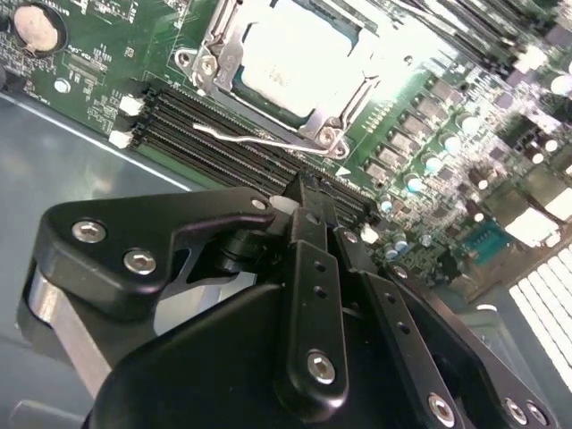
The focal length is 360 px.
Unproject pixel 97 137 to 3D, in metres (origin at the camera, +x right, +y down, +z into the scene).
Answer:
(-0.105, -0.043, 0.199)

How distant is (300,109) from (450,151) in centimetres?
8.2

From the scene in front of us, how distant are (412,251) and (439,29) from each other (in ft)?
0.434

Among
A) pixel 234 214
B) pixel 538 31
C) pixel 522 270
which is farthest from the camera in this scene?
pixel 522 270

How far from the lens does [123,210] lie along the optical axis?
0.263 ft

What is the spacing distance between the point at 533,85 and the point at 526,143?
0.092 ft

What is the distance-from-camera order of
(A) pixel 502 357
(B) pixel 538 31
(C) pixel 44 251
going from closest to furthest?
(C) pixel 44 251
(B) pixel 538 31
(A) pixel 502 357

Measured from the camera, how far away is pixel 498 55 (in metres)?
0.160

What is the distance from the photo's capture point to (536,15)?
15.2cm

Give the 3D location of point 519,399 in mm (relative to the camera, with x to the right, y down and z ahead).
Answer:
(55, 43, 81)

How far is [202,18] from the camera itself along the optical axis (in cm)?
16.5

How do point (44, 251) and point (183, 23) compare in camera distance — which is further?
point (183, 23)

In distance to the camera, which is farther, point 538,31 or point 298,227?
point 538,31

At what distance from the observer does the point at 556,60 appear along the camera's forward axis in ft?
0.539

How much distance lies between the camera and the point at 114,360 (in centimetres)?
6.1

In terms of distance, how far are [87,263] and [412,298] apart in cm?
8.7

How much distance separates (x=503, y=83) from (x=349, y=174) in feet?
0.288

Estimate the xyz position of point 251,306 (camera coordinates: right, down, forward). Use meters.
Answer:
(-0.007, 0.021, 0.078)

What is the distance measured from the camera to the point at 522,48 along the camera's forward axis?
0.495ft

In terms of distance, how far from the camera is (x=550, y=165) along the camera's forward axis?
189 millimetres

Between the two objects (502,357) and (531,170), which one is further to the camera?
(531,170)

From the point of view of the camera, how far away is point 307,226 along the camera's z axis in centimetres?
11.3
